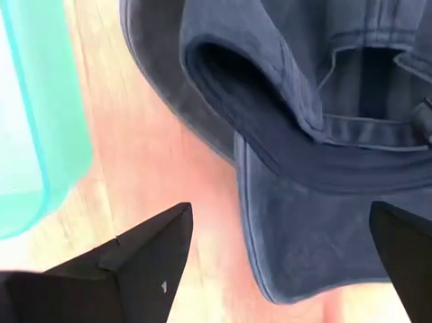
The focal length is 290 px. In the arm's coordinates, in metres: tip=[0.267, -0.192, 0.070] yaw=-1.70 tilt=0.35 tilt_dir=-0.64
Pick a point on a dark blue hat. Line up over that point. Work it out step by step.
Dark blue hat: at (349, 135)
Spot straight below the gripper: (270, 205)
Error right in the image ≈ 0.049 m
Error up in the image ≈ 0.032 m
Image right, in the arm's axes = (cos(yaw), sin(yaw)) = (cos(-1.70), sin(-1.70)) = (-0.129, -0.992)
Image up, in the arm's axes = (-sin(yaw), cos(yaw)) = (0.992, -0.129)
Move = error right × image right + error up × image up = 0.049 × (-0.129, -0.992) + 0.032 × (0.992, -0.129) = (0.025, -0.053) m
New position = tip + move = (0.267, -0.192) + (0.025, -0.053) = (0.292, -0.245) m
Distance to move = √(0.025² + (-0.053)²) = 0.059 m
Lined up already (within 0.02 m)? 0.059 ≥ 0.02, so no
